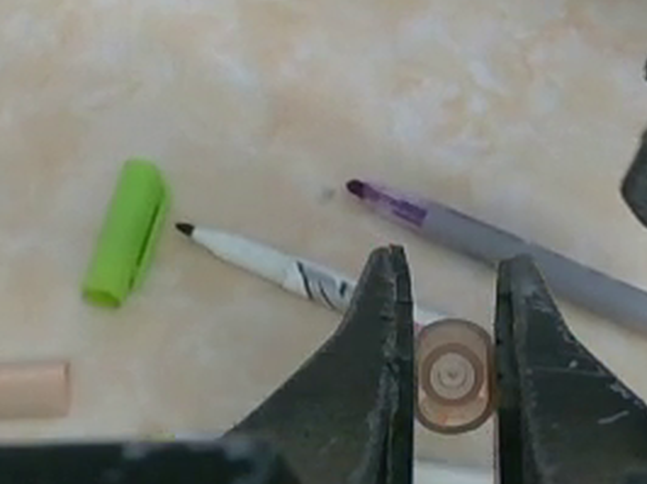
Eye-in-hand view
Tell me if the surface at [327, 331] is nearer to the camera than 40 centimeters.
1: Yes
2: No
1
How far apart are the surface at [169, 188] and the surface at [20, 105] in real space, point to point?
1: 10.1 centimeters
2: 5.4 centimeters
2
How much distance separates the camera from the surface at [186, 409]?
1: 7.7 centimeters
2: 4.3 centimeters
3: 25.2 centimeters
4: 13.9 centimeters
3
